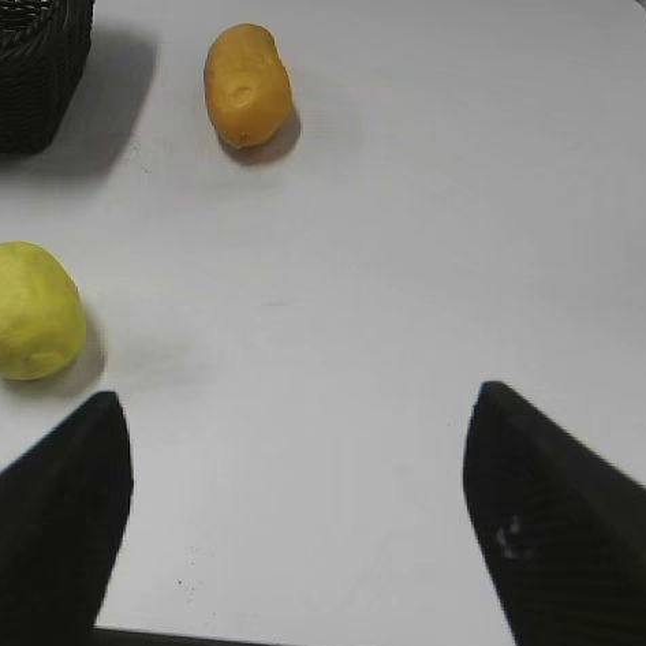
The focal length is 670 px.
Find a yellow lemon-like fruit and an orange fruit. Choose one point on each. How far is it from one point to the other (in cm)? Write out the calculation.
Yellow lemon-like fruit: pixel (22, 309), depth ≈ 33.3 cm
Orange fruit: pixel (247, 85), depth ≈ 45.7 cm
Gap across the image ≈ 18.2 cm
Depth gap = 45.7 − 33.3 = 12.4 cm
Total distance = √(gap across the image² + depth gap²) = √(18.2² + 12.4²) = 22.0 cm
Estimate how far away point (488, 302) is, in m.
0.41
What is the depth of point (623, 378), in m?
0.38
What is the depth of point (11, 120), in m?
0.44
